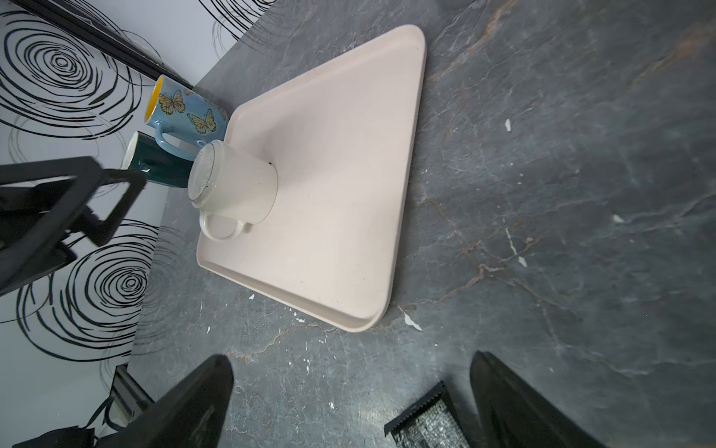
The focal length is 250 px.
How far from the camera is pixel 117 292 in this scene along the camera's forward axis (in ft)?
2.044

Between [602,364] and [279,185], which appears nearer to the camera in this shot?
[602,364]

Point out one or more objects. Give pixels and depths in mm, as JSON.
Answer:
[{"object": "mug", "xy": [232, 185], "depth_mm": 291}]

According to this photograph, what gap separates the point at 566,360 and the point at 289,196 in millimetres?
284

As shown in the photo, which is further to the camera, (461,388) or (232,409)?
(232,409)

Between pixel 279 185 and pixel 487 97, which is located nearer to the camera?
pixel 487 97

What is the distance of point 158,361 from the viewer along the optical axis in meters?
0.469

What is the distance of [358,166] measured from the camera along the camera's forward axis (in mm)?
254

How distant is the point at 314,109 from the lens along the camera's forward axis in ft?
1.059

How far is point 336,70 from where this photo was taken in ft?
1.009

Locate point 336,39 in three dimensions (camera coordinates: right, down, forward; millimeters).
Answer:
(-17, -227, 330)

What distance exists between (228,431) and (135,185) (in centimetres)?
28.1

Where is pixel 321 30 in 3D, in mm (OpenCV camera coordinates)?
(-41, -259, 358)

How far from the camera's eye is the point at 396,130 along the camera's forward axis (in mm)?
232

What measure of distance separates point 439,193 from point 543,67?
103 mm

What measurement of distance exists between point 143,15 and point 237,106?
0.387m

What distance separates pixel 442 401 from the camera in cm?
15.0

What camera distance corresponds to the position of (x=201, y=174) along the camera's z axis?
296mm
